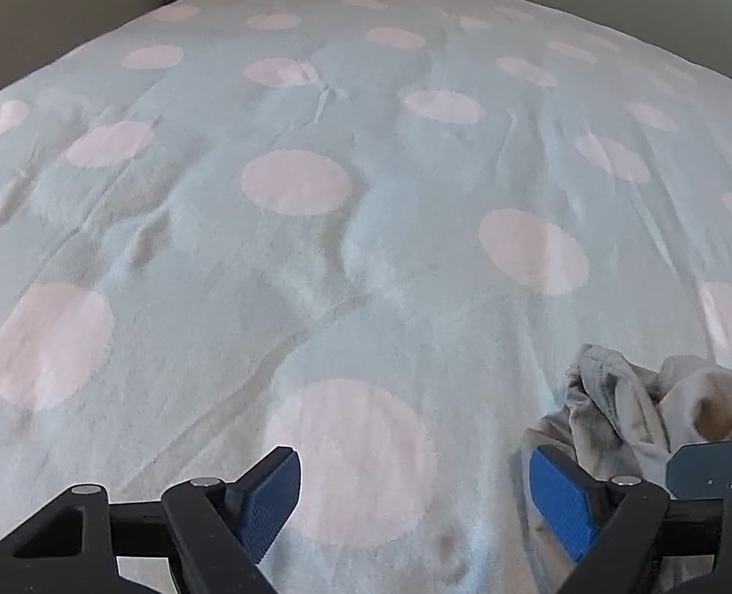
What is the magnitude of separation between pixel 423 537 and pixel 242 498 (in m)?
0.10

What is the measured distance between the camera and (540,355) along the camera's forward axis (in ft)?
0.85

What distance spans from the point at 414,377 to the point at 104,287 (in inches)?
6.49

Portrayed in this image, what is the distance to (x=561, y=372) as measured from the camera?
25.3cm

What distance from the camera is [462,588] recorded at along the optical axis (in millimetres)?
175

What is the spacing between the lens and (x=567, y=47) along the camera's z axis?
692 mm

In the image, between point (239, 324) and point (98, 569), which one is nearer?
point (98, 569)

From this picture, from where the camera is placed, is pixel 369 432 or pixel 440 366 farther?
pixel 440 366

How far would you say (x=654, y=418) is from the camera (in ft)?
0.65

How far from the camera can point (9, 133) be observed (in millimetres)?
373

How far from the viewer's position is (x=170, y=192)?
12.73 inches

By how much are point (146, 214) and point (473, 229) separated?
199 millimetres

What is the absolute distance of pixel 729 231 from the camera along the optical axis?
382 mm

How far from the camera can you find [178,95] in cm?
42.7

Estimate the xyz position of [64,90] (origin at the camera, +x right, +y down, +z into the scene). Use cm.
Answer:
(-29.1, -19.8, 43.4)

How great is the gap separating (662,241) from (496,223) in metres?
0.13

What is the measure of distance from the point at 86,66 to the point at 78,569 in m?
0.56

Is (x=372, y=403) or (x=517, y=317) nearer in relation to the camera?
(x=372, y=403)

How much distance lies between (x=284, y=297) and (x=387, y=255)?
6.5 centimetres

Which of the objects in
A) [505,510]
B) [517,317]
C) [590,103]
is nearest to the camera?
[505,510]

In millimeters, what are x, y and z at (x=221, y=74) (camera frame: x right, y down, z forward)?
(-137, -207, 465)

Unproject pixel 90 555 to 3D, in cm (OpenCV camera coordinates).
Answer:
(-4.3, 3.9, 6.9)

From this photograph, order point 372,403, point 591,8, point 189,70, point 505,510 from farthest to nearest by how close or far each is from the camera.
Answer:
point 591,8, point 189,70, point 372,403, point 505,510
